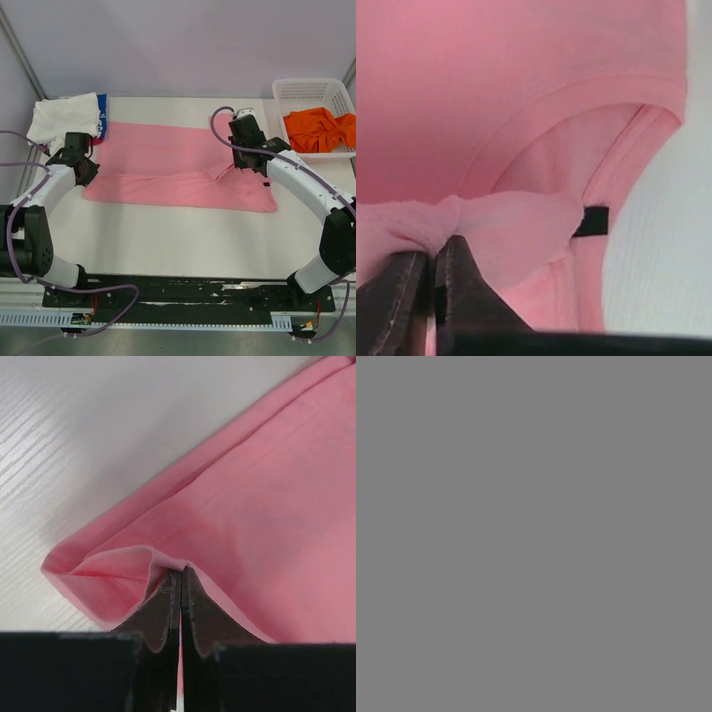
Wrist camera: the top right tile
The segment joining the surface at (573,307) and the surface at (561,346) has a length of 28 centimetres.
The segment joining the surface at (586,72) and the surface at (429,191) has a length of 10 centimetres.
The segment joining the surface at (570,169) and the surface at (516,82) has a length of 5 centimetres.
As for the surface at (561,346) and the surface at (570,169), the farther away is the surface at (570,169).
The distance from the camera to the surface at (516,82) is 28 centimetres.
